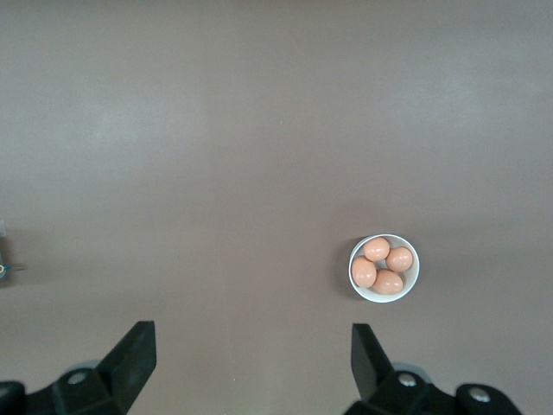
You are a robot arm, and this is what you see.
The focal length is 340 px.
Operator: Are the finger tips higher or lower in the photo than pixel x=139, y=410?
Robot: higher
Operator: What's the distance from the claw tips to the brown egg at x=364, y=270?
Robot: about 16.7 inches
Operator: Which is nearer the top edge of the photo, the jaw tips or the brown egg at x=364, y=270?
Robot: the brown egg at x=364, y=270
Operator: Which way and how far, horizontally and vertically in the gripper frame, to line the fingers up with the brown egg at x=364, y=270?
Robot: 6.2 inches right / 3.4 inches down
